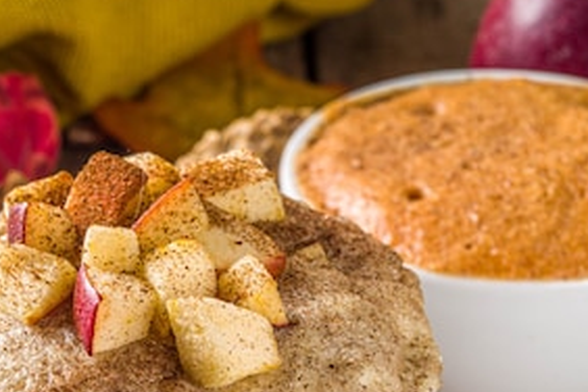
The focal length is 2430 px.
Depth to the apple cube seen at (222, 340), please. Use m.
0.402 m
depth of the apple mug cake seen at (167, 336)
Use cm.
41.6 cm
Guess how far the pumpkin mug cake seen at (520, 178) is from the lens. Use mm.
540 mm
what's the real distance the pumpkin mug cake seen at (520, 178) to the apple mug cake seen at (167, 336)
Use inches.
6.0 in
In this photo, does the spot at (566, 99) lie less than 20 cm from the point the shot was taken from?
no
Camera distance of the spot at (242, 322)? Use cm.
40.4 cm
